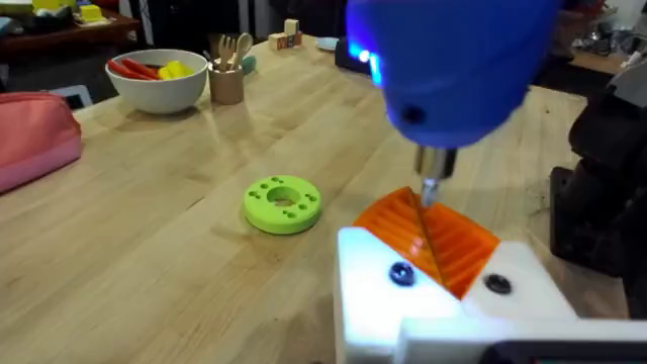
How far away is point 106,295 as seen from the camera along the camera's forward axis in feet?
1.06

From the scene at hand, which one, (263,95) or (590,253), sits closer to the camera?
(590,253)

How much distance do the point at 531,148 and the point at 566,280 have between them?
29.3 centimetres

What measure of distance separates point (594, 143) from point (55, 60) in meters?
2.27

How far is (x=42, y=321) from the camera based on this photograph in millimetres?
300

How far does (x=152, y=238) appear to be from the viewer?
383 mm

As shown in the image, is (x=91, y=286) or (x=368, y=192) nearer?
(x=91, y=286)

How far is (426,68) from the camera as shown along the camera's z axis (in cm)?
8.0

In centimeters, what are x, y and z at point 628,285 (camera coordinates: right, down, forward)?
(31.4, 10.2, 37.5)

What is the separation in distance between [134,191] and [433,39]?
17.36 inches

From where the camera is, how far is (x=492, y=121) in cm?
8.8

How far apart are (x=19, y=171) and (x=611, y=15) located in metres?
1.90

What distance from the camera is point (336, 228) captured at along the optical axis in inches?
16.31

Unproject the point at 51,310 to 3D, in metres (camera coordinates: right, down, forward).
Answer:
(-0.226, 0.105, 0.308)

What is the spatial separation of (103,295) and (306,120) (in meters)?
0.40

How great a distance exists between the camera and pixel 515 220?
0.45 meters

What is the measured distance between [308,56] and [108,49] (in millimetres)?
1659

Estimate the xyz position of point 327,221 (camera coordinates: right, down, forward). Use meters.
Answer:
(0.007, 0.041, 0.422)

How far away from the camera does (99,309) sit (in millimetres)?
312

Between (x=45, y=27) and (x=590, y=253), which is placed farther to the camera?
(x=45, y=27)

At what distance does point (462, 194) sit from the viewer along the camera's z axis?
486 millimetres

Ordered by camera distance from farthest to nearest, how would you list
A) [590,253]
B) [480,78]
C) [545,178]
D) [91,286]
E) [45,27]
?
[45,27] → [545,178] → [590,253] → [91,286] → [480,78]

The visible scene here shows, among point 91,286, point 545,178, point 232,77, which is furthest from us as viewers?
point 232,77
